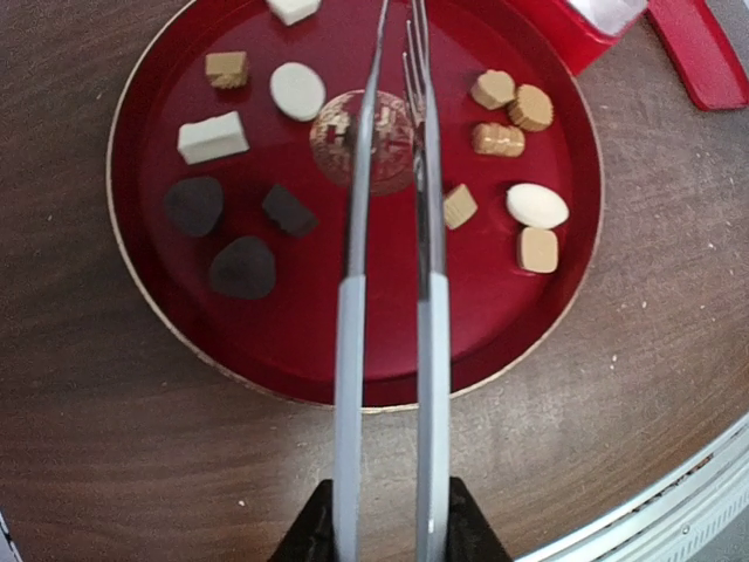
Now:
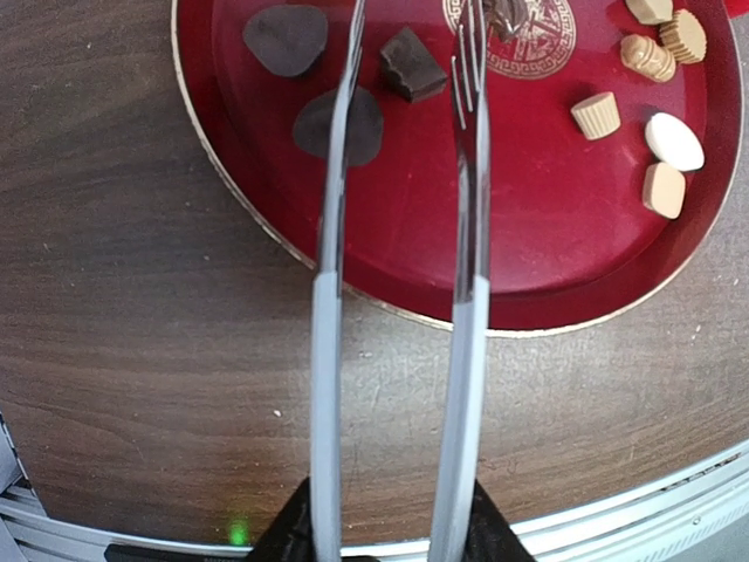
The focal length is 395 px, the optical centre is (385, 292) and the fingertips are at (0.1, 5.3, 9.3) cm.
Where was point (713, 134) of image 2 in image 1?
[577, 183]
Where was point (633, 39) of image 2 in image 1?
[479, 128]
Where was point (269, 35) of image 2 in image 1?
[181, 205]
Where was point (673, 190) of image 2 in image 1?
[546, 247]
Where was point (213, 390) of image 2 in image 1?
[187, 490]
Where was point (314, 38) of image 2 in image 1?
[213, 203]
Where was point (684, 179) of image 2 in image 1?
[554, 235]
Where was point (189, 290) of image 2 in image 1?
[154, 411]
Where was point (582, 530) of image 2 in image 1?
out of view
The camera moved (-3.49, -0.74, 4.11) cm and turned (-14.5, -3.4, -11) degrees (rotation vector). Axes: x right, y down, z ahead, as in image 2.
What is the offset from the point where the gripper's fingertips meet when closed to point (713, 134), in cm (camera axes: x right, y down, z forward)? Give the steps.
In image 1: (577, 183)
Lens distortion: too large to triangulate
Depth by eye ≈ 16.7 cm
Right of the camera ≈ 19.7 cm
Down from the camera ≈ -9.5 cm
From the fingertips = (right, down, depth) − fingertips = (19.7, -9.5, 16.7) − (0.1, 5.3, 9.3) = (19.6, -14.8, 7.4) cm
If I closed now, would that point be between the fingertips? no
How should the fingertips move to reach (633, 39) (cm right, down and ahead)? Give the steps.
In image 1: (479, 128)
Lens distortion: too large to triangulate
Depth by eye ≈ 14.7 cm
Right of the camera ≈ 12.9 cm
Down from the camera ≈ -13.1 cm
From the fingertips = (right, down, depth) − fingertips = (12.9, -13.1, 14.7) − (0.1, 5.3, 9.3) = (12.8, -18.4, 5.4) cm
If I closed now, would that point be between the fingertips? no
